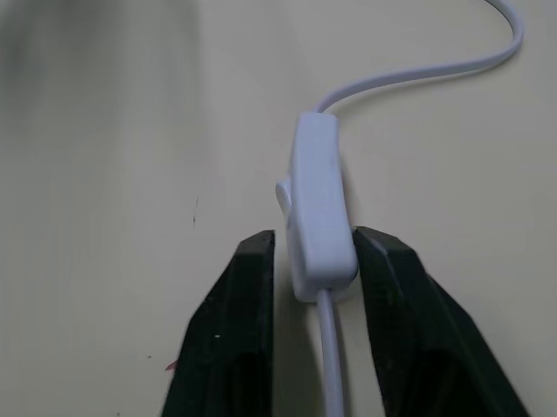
- depth reading for the spot at pixel column 299, row 36: 18 centimeters
- the small white switch at column 316, row 202 depth estimate: 9 centimeters
- straight-line distance the spot at pixel column 304, row 124 to the small white switch at column 316, row 202: 3 centimeters
- camera depth of the spot at pixel column 429, row 76: 16 centimeters
- nearer item, the spot at pixel column 300, row 240 vs the spot at pixel column 362, row 118: the spot at pixel column 300, row 240
- more remote of the spot at pixel column 493, row 3 and the spot at pixel column 304, row 124: the spot at pixel column 493, row 3
- the spot at pixel column 309, row 172 z distance from camera: 10 centimeters
- the spot at pixel column 299, row 36 → the spot at pixel column 300, row 240 length: 13 centimeters
